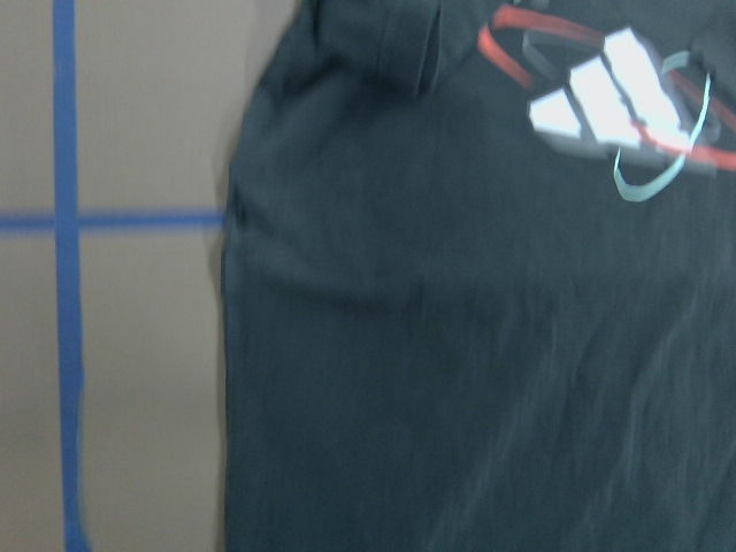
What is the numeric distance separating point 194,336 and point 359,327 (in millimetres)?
81

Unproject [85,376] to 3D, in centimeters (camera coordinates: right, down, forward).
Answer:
(-12.6, 4.3, 23.8)

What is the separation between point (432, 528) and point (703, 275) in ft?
0.827

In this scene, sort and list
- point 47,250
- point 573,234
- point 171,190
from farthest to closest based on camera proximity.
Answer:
point 573,234, point 171,190, point 47,250

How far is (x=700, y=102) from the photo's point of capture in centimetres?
39.7

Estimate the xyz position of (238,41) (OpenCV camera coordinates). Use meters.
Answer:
(-0.070, -0.127, 0.286)

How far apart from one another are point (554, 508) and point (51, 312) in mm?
276

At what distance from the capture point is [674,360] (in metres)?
0.343

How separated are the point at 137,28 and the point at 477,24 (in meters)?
0.202

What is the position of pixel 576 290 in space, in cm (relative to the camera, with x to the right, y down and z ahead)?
(12.7, 0.7, 32.7)

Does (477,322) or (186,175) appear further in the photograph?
(477,322)

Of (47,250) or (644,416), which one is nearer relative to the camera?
(47,250)

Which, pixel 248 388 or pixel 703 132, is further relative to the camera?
pixel 703 132

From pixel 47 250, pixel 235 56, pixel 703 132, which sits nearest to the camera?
pixel 47 250

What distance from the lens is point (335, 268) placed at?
0.909ft

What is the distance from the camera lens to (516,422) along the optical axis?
29.8 centimetres

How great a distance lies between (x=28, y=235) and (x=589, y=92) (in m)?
0.343

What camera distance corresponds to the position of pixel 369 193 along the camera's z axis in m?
0.294

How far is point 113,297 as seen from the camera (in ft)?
0.805

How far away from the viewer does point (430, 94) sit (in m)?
0.319

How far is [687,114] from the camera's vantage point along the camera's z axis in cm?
39.0

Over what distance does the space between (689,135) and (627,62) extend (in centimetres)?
7.0

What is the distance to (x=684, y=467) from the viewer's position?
0.331 m
